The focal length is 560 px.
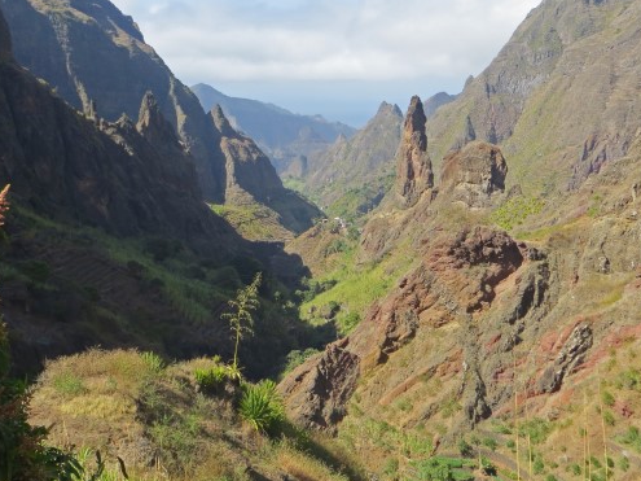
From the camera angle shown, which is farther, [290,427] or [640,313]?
[640,313]

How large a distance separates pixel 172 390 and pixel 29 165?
66.3 metres

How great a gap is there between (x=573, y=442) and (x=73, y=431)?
2377cm

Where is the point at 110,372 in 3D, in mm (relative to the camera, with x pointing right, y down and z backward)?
(-6168, 3872, -16468)

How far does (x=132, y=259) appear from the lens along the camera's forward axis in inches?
2497

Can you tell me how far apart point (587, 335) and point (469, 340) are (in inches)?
310

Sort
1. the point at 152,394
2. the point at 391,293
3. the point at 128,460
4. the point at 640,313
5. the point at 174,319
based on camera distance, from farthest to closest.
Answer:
the point at 174,319
the point at 391,293
the point at 640,313
the point at 152,394
the point at 128,460

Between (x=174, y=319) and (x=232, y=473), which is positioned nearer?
(x=232, y=473)

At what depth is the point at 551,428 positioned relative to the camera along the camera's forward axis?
29299 mm

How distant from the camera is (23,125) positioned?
72.4m

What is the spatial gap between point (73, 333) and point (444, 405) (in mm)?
25875

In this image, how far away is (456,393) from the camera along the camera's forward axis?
114 feet

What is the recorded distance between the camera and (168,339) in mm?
51089

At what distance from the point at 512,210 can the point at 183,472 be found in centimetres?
7085

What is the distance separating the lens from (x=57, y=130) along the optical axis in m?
77.7

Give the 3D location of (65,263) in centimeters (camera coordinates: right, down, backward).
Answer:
(-2485, 226, -5403)

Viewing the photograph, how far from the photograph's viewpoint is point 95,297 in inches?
1875

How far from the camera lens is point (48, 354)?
35554 mm

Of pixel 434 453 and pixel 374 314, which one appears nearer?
pixel 434 453

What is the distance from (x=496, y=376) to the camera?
113 feet

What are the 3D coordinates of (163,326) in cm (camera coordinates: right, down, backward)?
(-1471, 799, -5253)

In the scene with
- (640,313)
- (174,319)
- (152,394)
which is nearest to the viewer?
(152,394)

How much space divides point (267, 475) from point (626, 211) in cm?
3353
